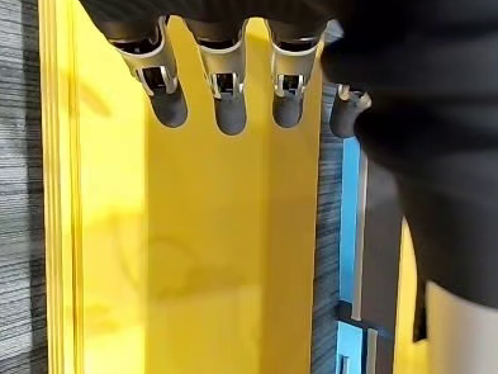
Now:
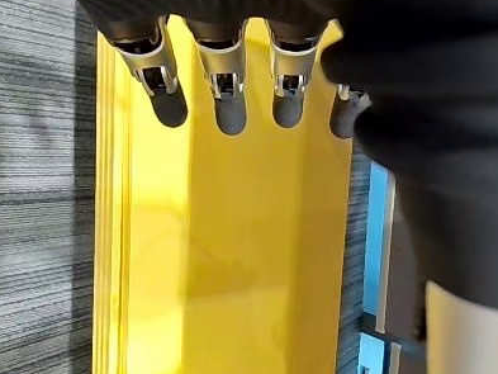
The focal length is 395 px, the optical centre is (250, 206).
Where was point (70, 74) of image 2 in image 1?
[18, 59]
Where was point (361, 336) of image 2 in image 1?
[339, 325]
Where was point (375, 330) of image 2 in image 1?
[351, 318]
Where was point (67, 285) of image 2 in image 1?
[25, 283]
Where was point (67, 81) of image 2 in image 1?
[15, 67]
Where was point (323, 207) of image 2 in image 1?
[292, 194]
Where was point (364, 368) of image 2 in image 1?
[342, 356]
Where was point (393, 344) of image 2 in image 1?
[370, 330]
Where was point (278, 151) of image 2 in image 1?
[242, 137]
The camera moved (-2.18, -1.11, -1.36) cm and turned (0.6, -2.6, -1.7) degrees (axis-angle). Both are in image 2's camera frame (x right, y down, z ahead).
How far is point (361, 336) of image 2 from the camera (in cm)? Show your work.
In image 1: (339, 325)
Lens distortion: small
Without the rotation = (339, 325) rotated by (-0.6, 2.6, 1.7) degrees = (355, 334)
Parallax in x = 355 - 361 = -6 px, too small to triangulate
Depth by eye ≈ 101.9 cm
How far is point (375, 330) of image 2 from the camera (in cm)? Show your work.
In image 1: (351, 318)
Lens distortion: small
Without the rotation = (351, 318) rotated by (-0.6, 2.6, 1.7) degrees = (367, 327)
Parallax in x = 367 - 375 = -8 px, too small to triangulate
Depth by eye ≈ 99.3 cm
